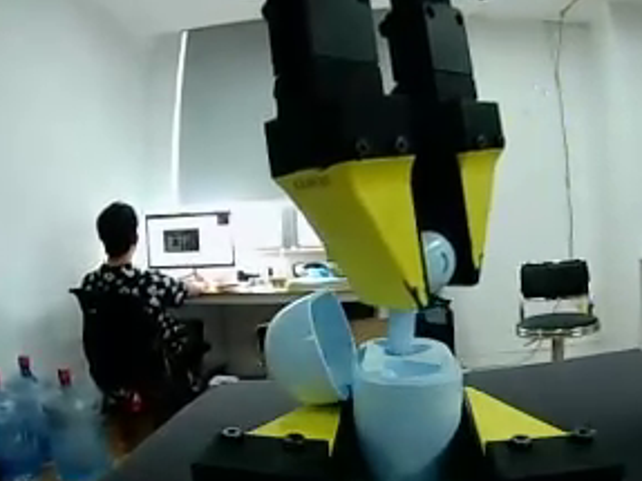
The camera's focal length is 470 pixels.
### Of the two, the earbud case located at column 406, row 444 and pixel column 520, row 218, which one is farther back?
pixel column 520, row 218

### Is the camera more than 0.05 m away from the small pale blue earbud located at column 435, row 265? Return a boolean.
true

